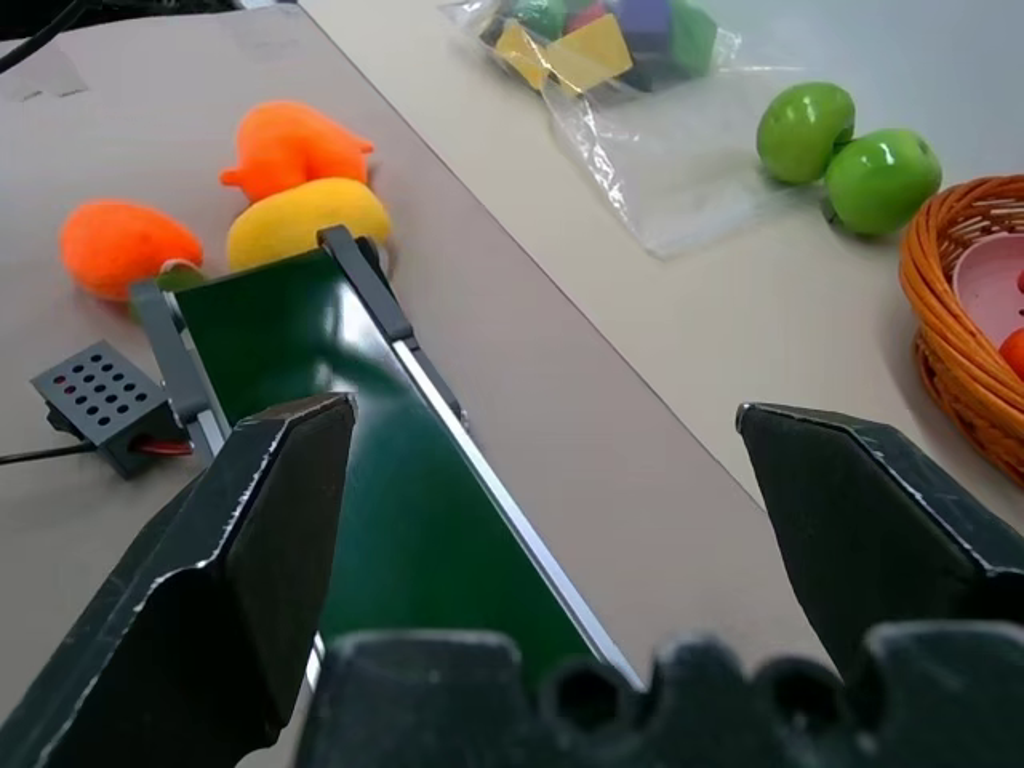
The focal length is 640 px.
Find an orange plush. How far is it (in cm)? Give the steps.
Location: (119, 244)
Edges: (67, 270), (173, 220)
Apparent span = sqrt((173 - 67)**2 + (270 - 220)**2) = 117 px
Actual span ~ 6.3 cm
Depth = focal length * actual span / apparent span = 640 * 6.3 / 117 = 34.5 cm
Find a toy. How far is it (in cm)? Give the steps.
Location: (279, 228)
Edges: (227, 235), (381, 204)
Apparent span = sqrt((381 - 227)**2 + (235 - 204)**2) = 157 px
Actual span ~ 9.5 cm
Depth = focal length * actual span / apparent span = 640 * 9.5 / 157 = 38.7 cm
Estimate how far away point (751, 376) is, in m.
0.383
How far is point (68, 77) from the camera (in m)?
0.525
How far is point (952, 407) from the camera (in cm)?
34.9
